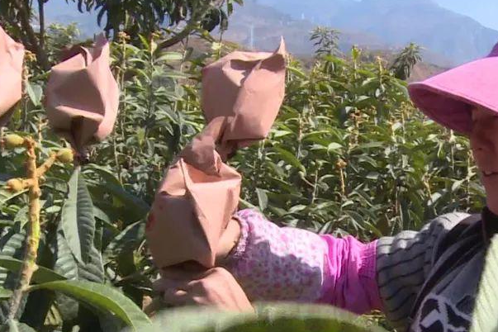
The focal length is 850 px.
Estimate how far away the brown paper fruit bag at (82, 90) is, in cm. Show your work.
Endpoints: (65, 58), (86, 158)
Physical span: about 13.6 cm
Span in the image = sqrt((86 - 65)^2 + (158 - 58)^2) = 102 px
Distance from the camera = focal length * physical span / span in the image = 850 * 13.6 / 102 = 113.3 cm
